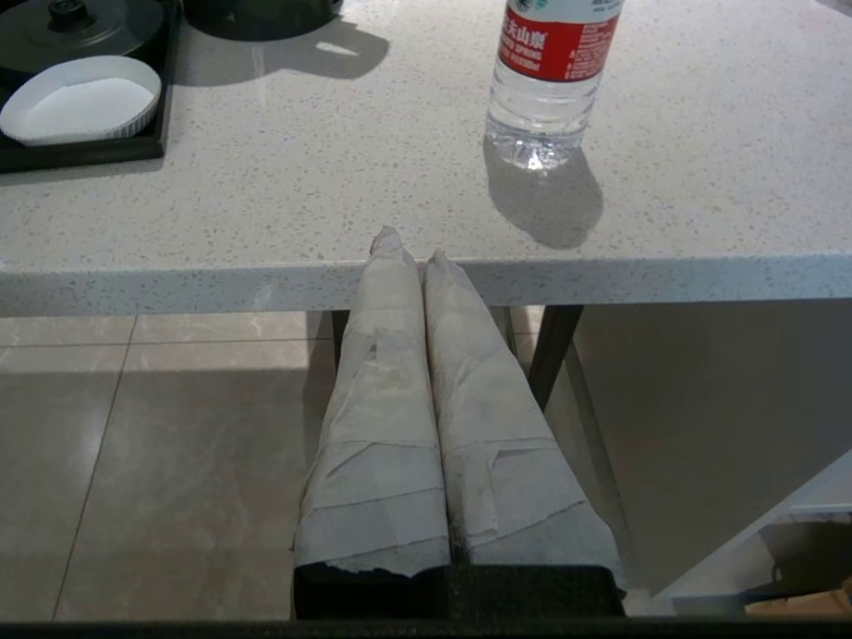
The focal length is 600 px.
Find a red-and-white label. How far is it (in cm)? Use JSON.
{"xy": [561, 20], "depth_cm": 29.7}
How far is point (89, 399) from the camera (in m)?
1.26
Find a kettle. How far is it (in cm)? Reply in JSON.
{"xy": [240, 9], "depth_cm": 44.4}
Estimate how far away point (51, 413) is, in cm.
124.4
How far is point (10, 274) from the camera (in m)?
0.31
